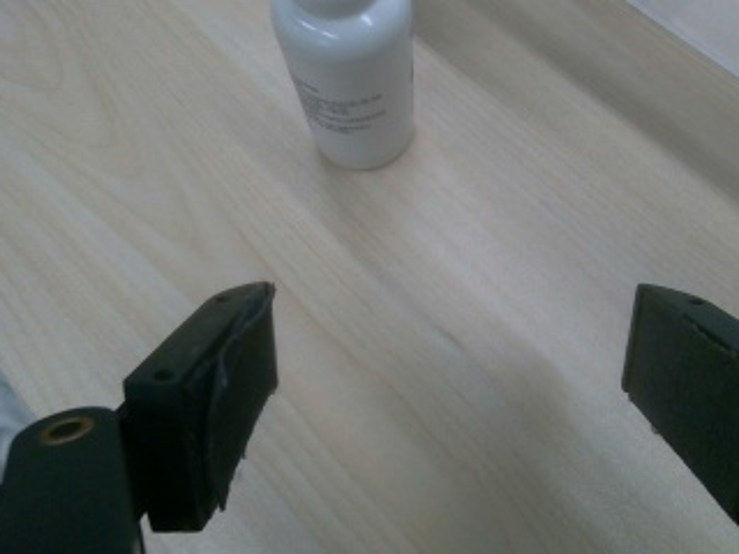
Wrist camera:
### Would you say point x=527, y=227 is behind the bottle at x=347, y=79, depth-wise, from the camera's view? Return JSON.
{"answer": true}

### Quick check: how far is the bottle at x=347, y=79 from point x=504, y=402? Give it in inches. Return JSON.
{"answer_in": 3.4}

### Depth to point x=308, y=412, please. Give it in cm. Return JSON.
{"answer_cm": 13.0}

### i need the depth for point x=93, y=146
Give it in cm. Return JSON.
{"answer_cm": 15.8}

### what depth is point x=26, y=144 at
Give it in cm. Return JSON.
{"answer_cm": 16.0}

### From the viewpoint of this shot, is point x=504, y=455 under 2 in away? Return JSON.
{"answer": false}

